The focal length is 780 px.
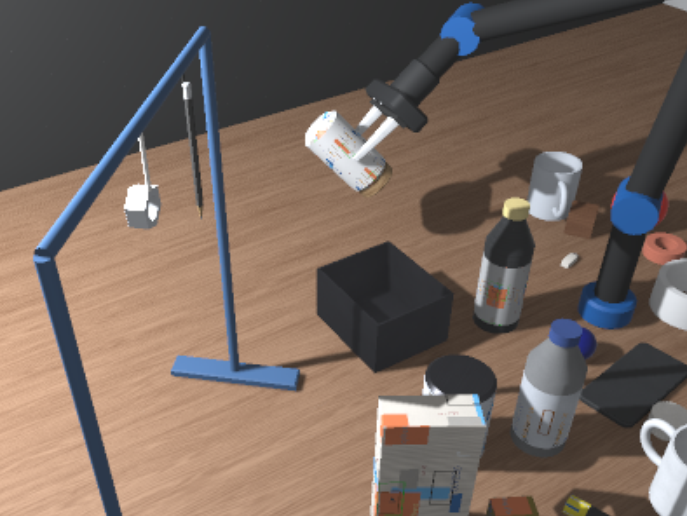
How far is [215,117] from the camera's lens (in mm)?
757

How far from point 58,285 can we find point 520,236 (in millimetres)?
649

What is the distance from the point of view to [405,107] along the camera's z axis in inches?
40.17

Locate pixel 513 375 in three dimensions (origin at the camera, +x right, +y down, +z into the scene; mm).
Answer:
(209, 146, 987)

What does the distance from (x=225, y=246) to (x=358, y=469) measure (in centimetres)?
28.7

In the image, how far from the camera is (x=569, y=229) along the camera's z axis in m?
1.230

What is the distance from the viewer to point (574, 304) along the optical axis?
43.37 inches

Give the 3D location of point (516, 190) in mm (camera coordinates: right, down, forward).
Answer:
(285, -110, 1337)

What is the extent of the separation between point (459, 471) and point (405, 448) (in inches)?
2.42

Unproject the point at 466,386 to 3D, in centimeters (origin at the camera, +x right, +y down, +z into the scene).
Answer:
(12.6, 13.2, 81.7)

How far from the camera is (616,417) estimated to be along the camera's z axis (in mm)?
925

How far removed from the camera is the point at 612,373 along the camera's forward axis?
98.2cm

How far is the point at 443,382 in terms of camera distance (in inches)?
32.28

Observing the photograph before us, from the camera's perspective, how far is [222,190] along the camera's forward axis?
806mm

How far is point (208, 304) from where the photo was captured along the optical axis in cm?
108.4
